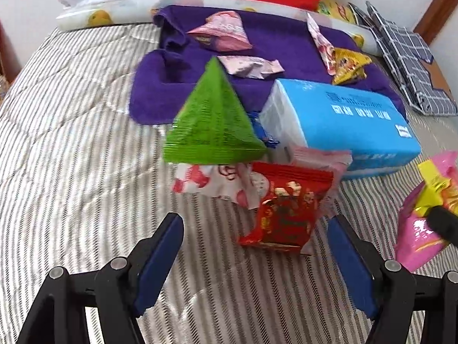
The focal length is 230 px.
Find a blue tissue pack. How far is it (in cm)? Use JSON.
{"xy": [318, 116], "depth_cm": 18.1}
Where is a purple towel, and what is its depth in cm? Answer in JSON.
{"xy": [159, 93], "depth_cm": 18.8}
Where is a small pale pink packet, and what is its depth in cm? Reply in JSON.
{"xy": [223, 33], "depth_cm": 25.4}
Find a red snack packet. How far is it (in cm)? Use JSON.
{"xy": [290, 191], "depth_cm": 14.7}
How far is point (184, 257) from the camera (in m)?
0.15
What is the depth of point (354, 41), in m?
0.42
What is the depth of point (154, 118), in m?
0.20
